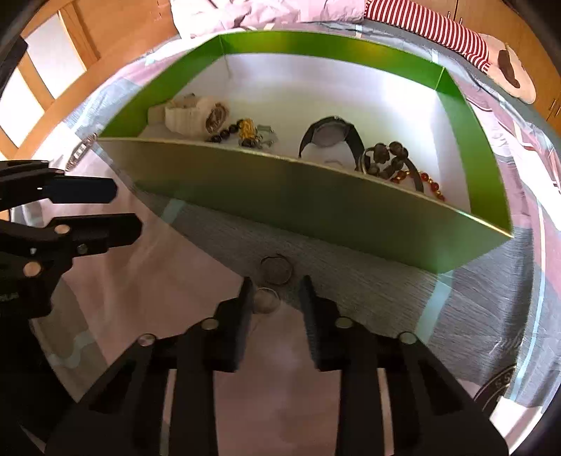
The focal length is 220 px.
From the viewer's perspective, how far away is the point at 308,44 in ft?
0.577

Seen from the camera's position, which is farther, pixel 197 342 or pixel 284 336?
pixel 284 336

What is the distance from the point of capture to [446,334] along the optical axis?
104mm

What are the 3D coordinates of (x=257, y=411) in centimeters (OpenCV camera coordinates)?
(-1.3, 11.5, 9.9)

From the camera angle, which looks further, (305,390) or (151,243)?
(151,243)

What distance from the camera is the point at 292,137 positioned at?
182mm

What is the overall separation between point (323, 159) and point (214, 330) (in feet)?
0.488

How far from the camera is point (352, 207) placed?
0.307 ft

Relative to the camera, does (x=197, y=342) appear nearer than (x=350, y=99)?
Yes

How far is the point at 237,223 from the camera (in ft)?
0.499

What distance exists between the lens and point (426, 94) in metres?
0.169

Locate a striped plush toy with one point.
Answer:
[438,31]

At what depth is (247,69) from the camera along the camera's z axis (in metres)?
0.229

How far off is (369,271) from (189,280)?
121 mm

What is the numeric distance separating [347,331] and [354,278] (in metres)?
0.062

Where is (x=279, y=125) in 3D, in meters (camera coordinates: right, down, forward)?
(0.002, -0.098, 0.190)

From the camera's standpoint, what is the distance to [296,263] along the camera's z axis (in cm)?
13.7

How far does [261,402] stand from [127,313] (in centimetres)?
11.8
